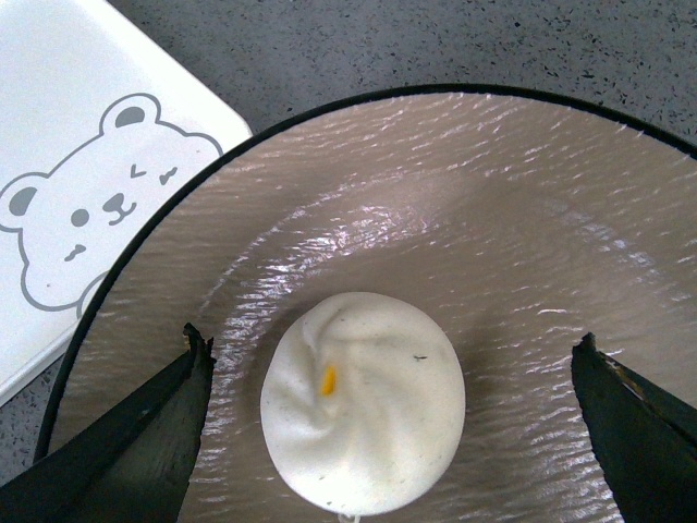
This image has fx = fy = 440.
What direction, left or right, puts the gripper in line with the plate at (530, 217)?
That's right.
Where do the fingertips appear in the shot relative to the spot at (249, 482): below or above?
The fingertips appear above the spot at (249, 482) in the shot.
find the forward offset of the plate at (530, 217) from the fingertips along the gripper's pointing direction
Roughly 5.5 centimetres ahead of the tips.
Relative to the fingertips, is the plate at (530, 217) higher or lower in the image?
In the image, the plate at (530, 217) appears higher than the fingertips.
